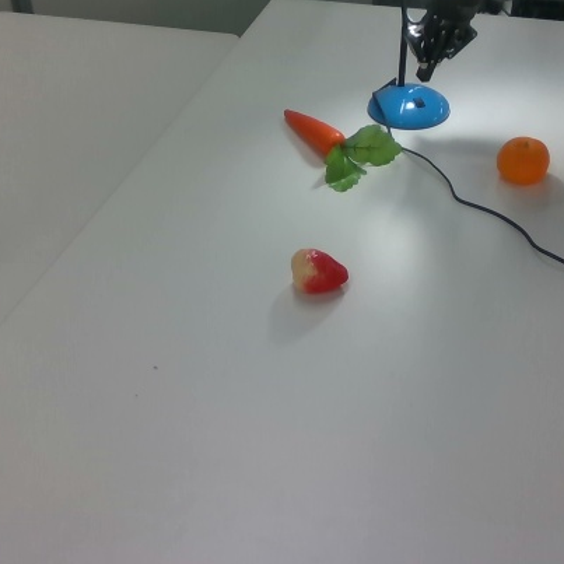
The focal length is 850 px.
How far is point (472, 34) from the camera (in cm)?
131.9
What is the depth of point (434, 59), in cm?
132.6
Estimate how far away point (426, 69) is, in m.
1.34
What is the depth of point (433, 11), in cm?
125.3
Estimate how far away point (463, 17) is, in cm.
124.5
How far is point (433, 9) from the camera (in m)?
1.25
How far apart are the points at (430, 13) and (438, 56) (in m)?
0.09
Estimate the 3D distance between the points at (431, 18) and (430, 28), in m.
0.02
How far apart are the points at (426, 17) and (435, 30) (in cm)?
2.5
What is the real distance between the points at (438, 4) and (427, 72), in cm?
13.0
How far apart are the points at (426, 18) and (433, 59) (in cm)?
7.7
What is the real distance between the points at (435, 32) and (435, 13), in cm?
4.0
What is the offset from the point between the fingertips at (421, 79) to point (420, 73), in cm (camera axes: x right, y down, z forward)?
-0.6, -0.5, -2.0
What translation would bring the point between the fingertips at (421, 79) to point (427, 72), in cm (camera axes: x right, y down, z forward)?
0.4, -0.7, -2.5
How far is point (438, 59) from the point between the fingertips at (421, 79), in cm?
4.9
